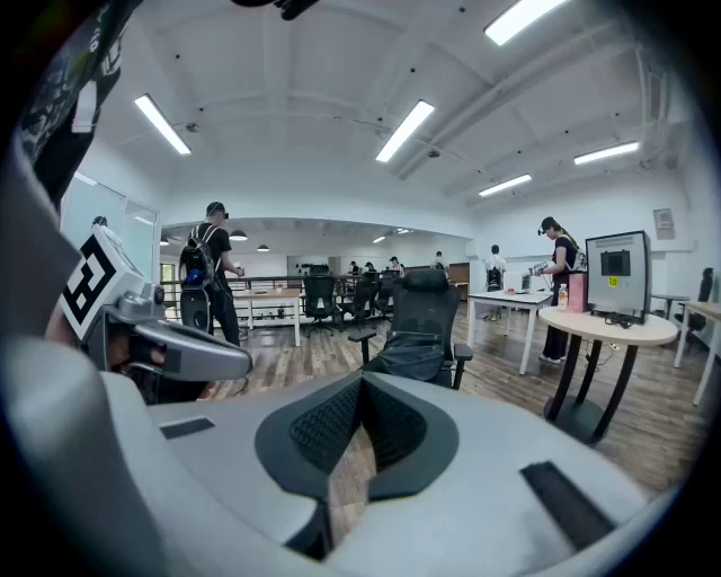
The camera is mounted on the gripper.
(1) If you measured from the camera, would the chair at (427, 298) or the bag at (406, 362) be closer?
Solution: That's the bag.
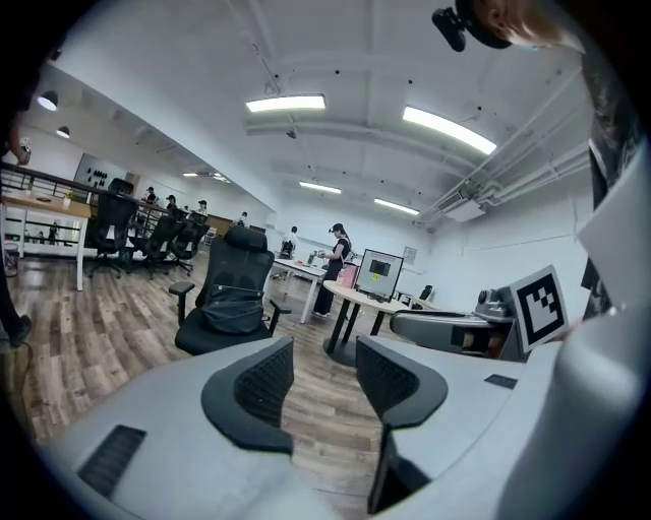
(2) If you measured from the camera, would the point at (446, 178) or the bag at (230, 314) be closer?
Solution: That's the bag at (230, 314).
